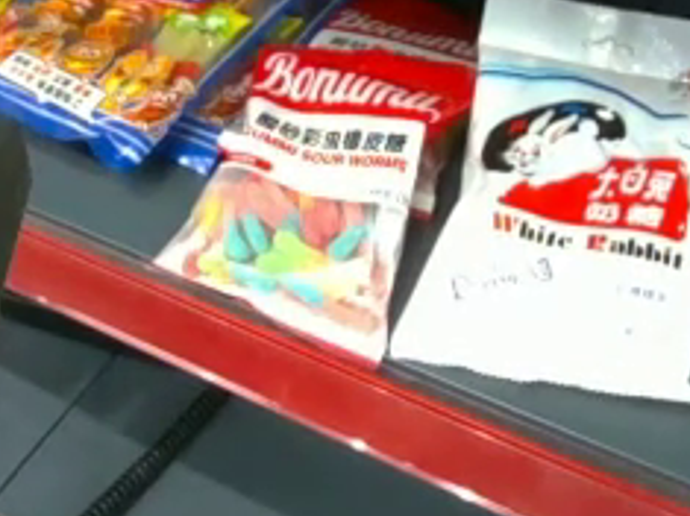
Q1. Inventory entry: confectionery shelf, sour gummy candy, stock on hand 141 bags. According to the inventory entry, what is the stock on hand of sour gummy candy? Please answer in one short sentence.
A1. The stock on hand is 141 bags.

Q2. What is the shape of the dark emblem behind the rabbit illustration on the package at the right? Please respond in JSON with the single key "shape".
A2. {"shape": "oval"}

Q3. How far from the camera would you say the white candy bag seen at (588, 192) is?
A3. It's about 47.4 cm away.

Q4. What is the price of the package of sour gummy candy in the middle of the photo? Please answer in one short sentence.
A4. The price of the package cannot be determined from the photo.

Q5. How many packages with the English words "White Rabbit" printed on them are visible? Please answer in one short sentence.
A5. There is one such package visible.

